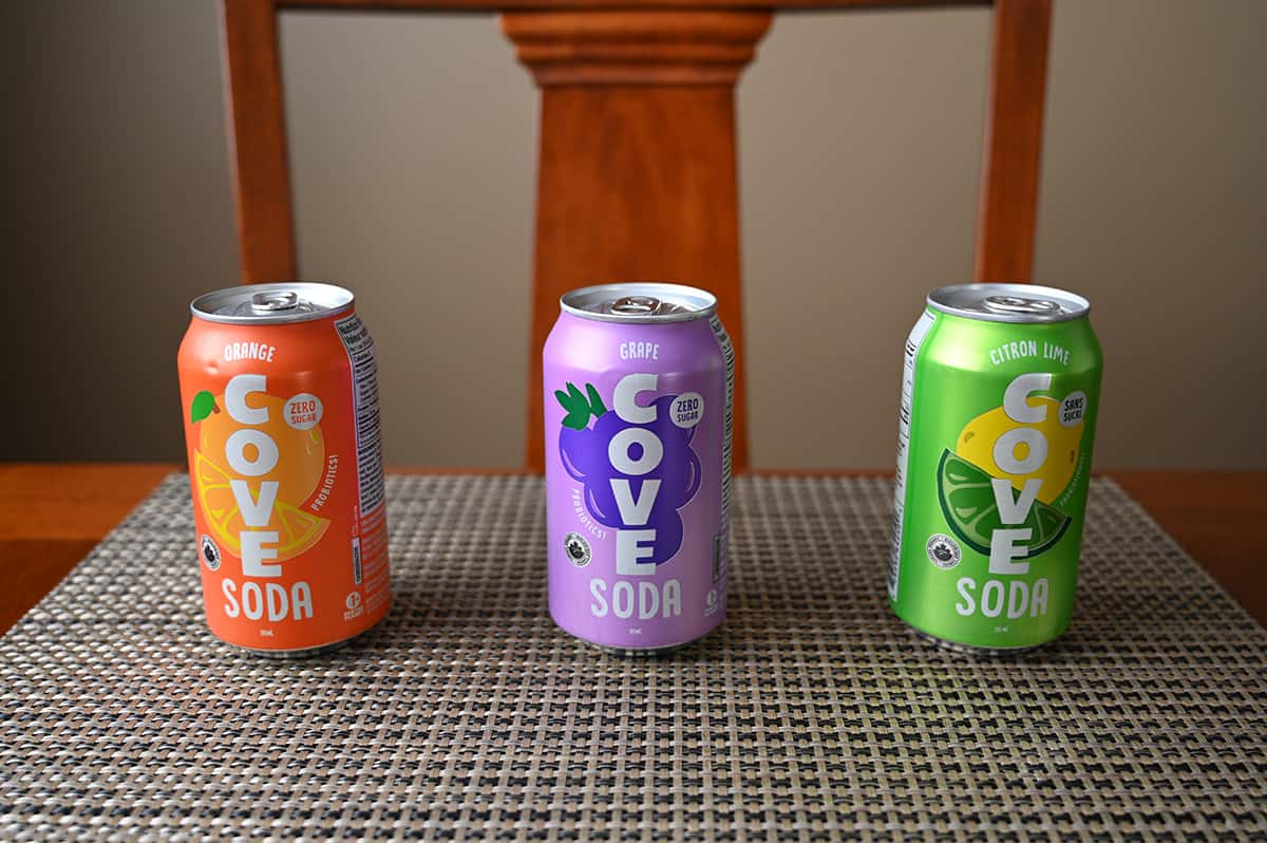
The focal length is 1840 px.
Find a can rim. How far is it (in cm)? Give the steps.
Pixel: (232, 294)
Opposite edges: (189, 306), (355, 298)
Apparent size = √((355 − 189)² + (306 − 298)²) = 166 px
Real size ≈ 5.8 cm
Depth = focal length × real size / apparent size = 1840 × 5.8 / 166 = 64.3 cm
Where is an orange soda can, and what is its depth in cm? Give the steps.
Pixel: (284, 465)
Opposite edges: (268, 285), (302, 655)
Apparent size = √((302 − 268)² + (655 − 285)²) = 372 px
Real size ≈ 12.6 cm
Depth = focal length × real size / apparent size = 1840 × 12.6 / 372 = 62.3 cm
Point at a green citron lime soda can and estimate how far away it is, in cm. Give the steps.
Pixel: (995, 464)
Opposite edges: (977, 652), (1009, 284)
Apparent size = √((1009 − 977)² + (652 − 284)²) = 369 px
Real size ≈ 12.5 cm
Depth = focal length × real size / apparent size = 1840 × 12.5 / 369 = 62.3 cm
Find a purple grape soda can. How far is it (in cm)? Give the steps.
Pixel: (639, 465)
Opposite edges: (639, 283), (639, 653)
Apparent size = 653 − 283 = 370 px
Real size ≈ 12.6 cm
Depth = focal length × real size / apparent size = 1840 × 12.6 / 370 = 62.7 cm
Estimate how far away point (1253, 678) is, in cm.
63.0
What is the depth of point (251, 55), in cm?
78.6
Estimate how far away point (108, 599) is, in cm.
68.4
